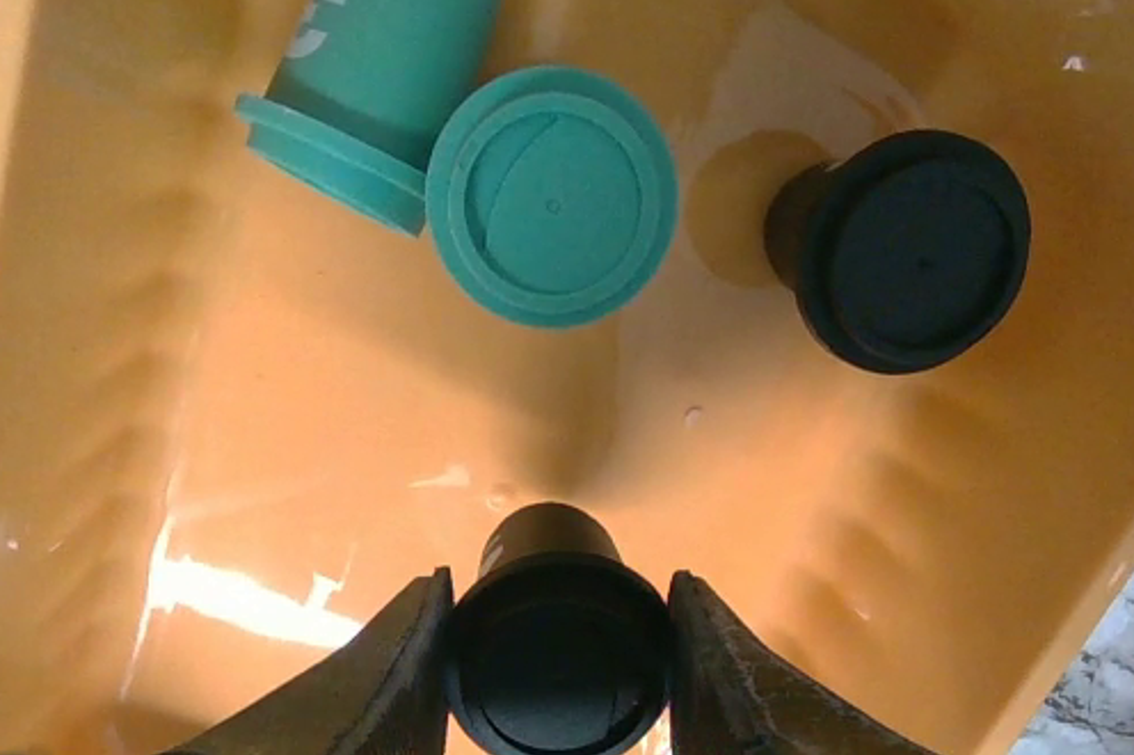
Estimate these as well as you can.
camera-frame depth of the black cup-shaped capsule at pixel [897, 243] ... 132mm
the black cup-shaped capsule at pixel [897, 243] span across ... 36mm
